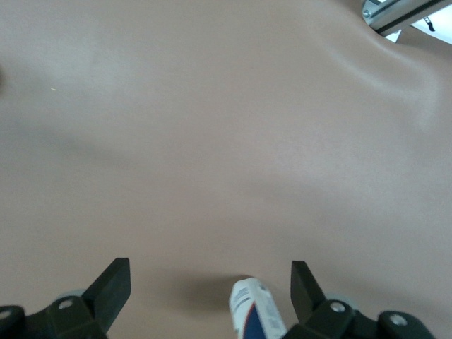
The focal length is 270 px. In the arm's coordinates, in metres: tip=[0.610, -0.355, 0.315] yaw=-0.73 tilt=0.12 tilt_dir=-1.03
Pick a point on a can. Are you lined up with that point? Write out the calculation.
Can: pixel (256, 317)
Going straight down, the gripper lands at: (201, 186)
Gap right in the picture ≈ 0.072 m
Gap up in the picture ≈ -0.178 m
Picture right, in the arm's axes = (cos(yaw), sin(yaw)) = (cos(-0.73), sin(-0.73)) = (0.745, -0.667)
Picture up, in the arm's axes = (-sin(yaw), cos(yaw)) = (0.667, 0.745)
Move = gap right * picture right + gap up * picture up = 0.072 * (0.745, -0.667) + (-0.178) * (0.667, 0.745) = (-0.065, -0.181) m
New position = tip + move = (0.610, -0.355) + (-0.065, -0.181) = (0.545, -0.536) m
Distance to move = sqrt((-0.065)^2 + (-0.181)^2) = 0.192 m
Lined up (within 0.02 m)? 0.192 >= 0.02, so no
